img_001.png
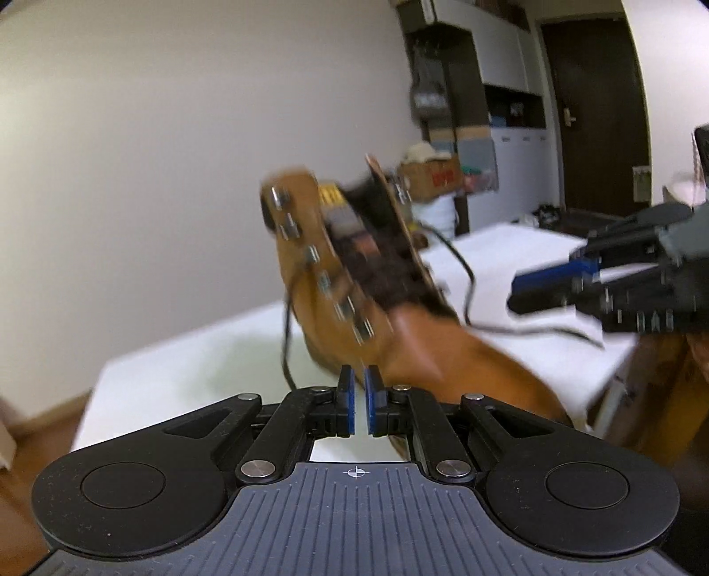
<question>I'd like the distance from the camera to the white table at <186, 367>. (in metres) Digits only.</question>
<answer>0.37</answer>
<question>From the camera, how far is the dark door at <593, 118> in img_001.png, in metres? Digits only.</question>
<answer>2.23</answer>
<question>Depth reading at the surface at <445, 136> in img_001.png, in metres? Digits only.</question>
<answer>2.24</answer>
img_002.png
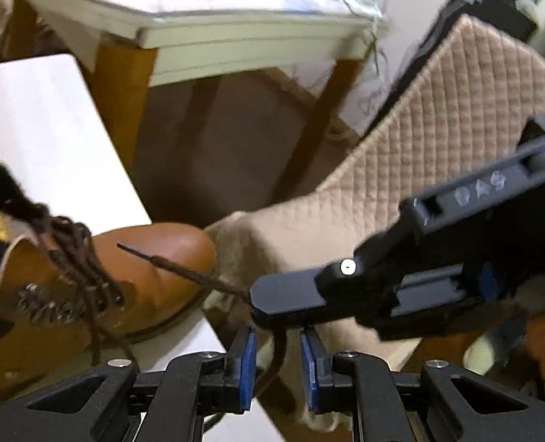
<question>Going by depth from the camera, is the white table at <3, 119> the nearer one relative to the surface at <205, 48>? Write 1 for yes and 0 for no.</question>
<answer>1</answer>
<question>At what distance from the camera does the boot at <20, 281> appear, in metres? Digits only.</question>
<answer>0.15</answer>
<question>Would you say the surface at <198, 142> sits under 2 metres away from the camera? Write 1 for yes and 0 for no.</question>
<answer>1</answer>
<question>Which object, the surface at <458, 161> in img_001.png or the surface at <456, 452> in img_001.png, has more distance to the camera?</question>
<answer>surface at <458, 161> in img_001.png</answer>
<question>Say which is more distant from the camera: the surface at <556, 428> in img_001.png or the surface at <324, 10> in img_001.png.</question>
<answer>surface at <324, 10> in img_001.png</answer>
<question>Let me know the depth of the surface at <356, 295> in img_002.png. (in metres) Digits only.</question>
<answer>0.16</answer>
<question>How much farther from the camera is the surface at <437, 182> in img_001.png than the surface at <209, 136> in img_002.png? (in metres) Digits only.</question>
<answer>0.38</answer>
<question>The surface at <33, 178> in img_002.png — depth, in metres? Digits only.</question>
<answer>0.39</answer>
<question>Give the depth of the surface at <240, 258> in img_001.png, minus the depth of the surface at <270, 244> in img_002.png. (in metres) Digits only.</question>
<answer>0.99</answer>
